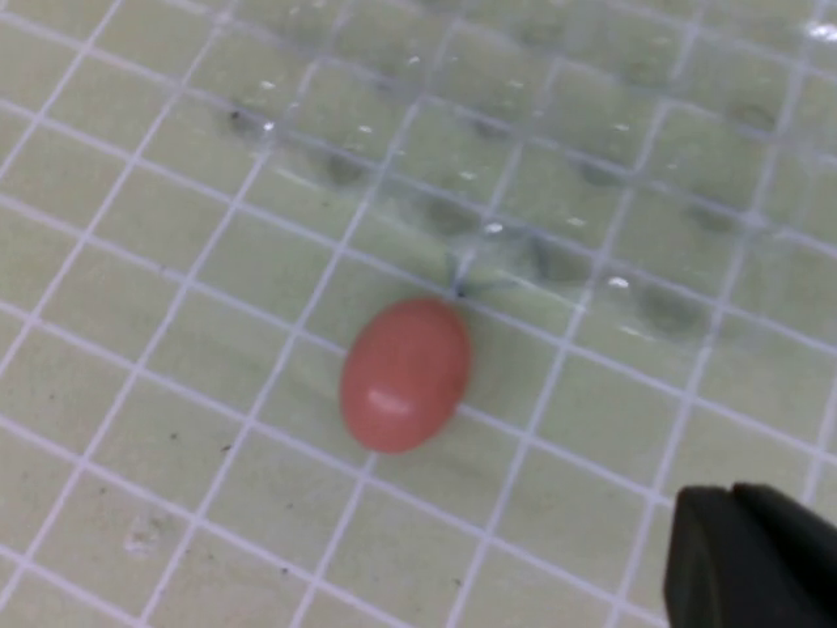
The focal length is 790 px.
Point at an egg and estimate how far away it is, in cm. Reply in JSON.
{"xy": [404, 374], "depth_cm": 26.1}
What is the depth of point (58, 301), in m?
0.311
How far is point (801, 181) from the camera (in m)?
0.328
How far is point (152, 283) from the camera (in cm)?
31.3
